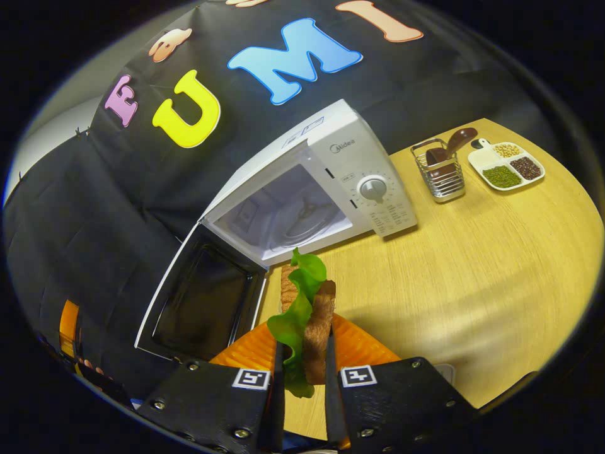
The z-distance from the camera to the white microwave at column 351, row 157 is 0.255 m.
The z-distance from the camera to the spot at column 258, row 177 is 0.310 m.
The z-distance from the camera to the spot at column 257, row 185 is 0.325 m.
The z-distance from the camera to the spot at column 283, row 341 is 0.098 m.
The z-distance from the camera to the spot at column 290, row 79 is 0.450 m.
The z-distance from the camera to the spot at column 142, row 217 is 1.010 m.
